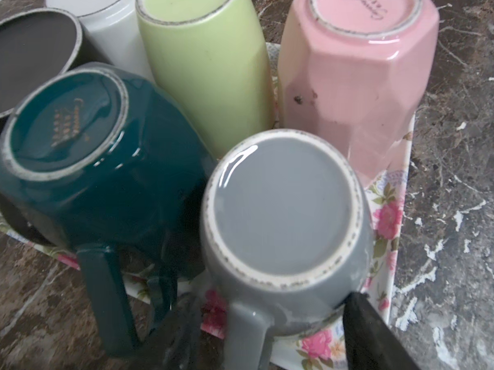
lateral correction for the dark teal mug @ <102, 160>: left
the floral tray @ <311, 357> offset from the fingertips along pointing direction: 2.4 centimeters
tool tip to the dark teal mug along axis: 1.9 centimeters
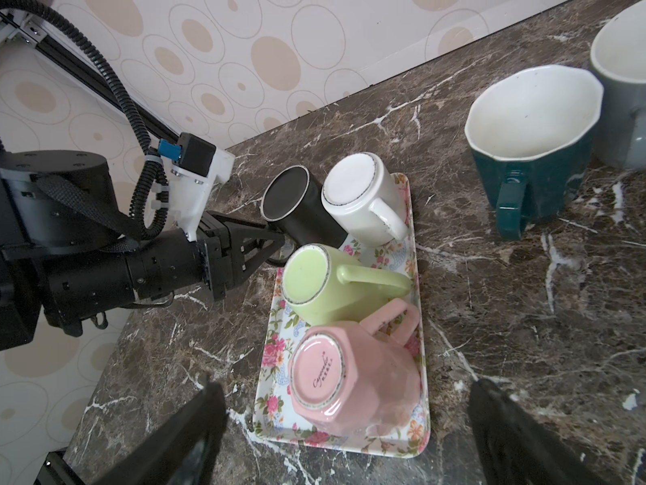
lateral correction for the white mug @ <361, 199>: right
the dark green mug @ <533, 117> offset from the fingertips along pointing direction: 19.6 centimeters
tool tip to the black mug @ <291, 204> along axis: 23.9 centimeters
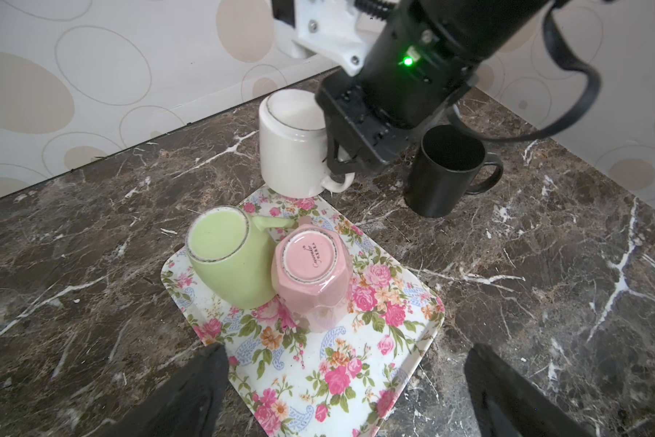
lateral correction for the green mug @ <231, 244>: left
the white mug @ <292, 119> offset from the fingertips along pointing direction: 19.4 centimeters
tool tip to the black mug @ <452, 157> along axis: 27.9 centimeters
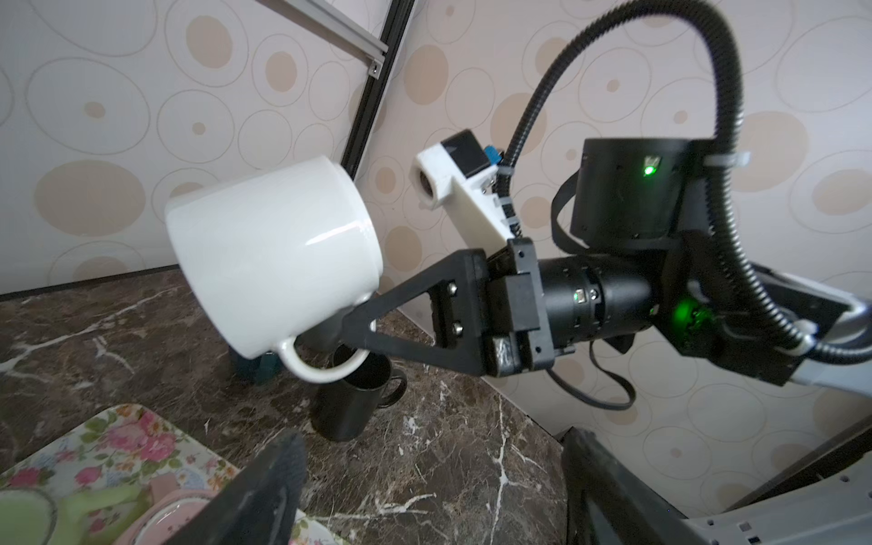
lateral correction for the black mug @ <349, 398>: left
the black mug @ <349, 398> offset from the fingertips along pointing direction: 19.5 centimeters
tool tip to the white mug @ <274, 239> along axis: 7.0 centimeters
